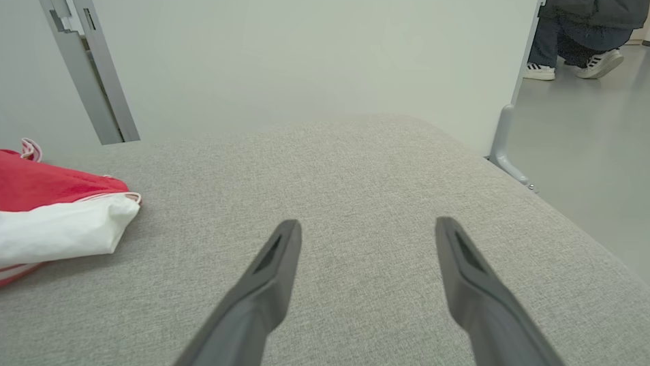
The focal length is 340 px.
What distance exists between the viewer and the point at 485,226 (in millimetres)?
293

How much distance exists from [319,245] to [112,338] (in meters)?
0.148

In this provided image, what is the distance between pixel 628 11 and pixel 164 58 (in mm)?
2319

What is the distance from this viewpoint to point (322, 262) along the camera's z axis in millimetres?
257

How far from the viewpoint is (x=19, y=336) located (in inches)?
8.22

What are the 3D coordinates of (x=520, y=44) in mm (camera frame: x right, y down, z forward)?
(524, -374, 876)

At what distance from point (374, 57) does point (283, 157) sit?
50.6 cm

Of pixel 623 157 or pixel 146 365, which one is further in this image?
pixel 623 157

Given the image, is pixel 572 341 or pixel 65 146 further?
pixel 65 146

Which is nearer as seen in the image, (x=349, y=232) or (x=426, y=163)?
(x=349, y=232)

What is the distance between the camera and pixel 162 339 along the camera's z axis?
0.208 m

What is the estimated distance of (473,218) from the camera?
302 mm

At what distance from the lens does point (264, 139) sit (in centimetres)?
45.6

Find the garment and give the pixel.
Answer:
[1,189]

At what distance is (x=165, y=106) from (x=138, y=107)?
5.1 cm

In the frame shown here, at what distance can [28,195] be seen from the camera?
28.8 cm

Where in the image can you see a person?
(590, 5)

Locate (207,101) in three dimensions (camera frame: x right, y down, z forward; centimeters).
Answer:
(-25.3, -17.5, 75.7)

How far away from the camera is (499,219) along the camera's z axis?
0.303 metres
